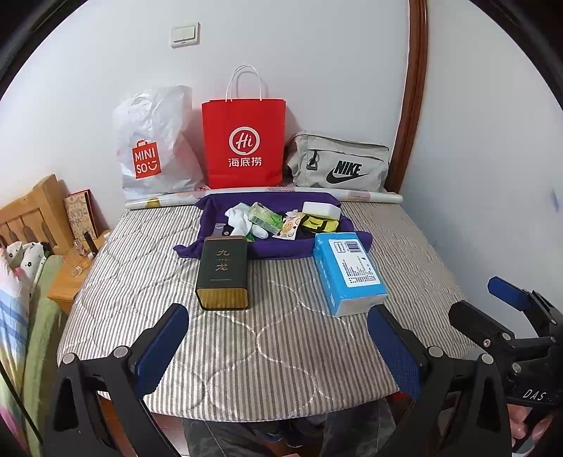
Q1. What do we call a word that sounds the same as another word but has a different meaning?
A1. It is called a homophone.

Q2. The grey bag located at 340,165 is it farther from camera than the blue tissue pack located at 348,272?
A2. yes

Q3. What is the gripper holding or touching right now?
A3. Nothing

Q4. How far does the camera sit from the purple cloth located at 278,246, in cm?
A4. about 42.3cm

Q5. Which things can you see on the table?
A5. Bags, a purple cloth, small packets, a dark box, a blue and white box

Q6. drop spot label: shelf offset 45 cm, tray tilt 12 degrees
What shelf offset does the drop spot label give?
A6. 45 cm

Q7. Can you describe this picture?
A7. A table with a striped cloth holds three bags along the wall, small items on a purple cloth, a dark box and a blue and white box, with black and blue gripper parts in the foreground.

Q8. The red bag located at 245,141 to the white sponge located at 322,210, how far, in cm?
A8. about 29.4cm

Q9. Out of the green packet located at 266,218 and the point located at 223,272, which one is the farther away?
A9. the green packet

